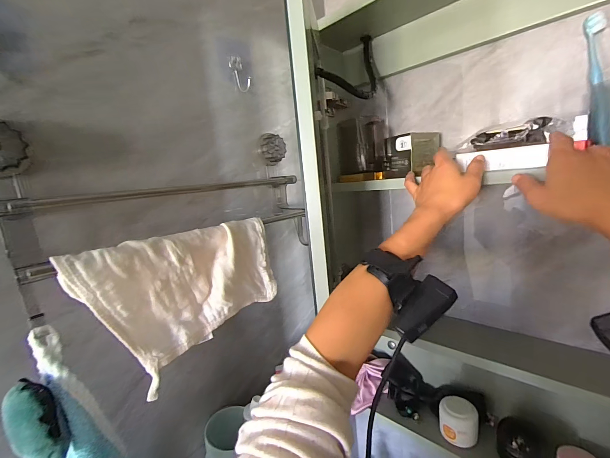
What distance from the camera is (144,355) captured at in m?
0.287

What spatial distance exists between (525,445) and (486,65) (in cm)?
57.6

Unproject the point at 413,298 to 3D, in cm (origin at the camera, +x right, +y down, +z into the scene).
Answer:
(11.3, 7.3, 30.3)

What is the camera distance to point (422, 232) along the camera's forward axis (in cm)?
32.6

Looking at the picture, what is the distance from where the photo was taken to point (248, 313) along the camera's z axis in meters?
0.516

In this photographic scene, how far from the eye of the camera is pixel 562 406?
1.515ft

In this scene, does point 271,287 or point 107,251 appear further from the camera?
point 271,287

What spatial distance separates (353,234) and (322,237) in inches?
11.74

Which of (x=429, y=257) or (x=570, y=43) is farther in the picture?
(x=429, y=257)

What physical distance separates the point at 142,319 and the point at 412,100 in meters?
0.537

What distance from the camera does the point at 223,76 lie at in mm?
449

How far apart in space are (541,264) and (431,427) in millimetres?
341

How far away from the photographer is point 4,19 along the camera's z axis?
279 millimetres

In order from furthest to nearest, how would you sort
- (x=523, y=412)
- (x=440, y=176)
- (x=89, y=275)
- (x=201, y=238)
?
(x=523, y=412) > (x=440, y=176) > (x=201, y=238) > (x=89, y=275)

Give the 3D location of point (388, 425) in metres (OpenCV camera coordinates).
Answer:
(0.208, 0.489, 0.723)

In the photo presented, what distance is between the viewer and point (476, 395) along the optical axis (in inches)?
20.73

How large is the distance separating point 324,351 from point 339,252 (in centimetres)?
37.2

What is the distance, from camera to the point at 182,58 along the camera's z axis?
419 mm

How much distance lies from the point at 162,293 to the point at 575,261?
1.837 feet

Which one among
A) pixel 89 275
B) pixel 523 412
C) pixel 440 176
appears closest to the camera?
pixel 89 275

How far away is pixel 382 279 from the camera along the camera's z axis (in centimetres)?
30.8

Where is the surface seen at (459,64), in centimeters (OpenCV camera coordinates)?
(24.9, -26.6, 47.0)

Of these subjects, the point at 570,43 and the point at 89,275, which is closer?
the point at 89,275
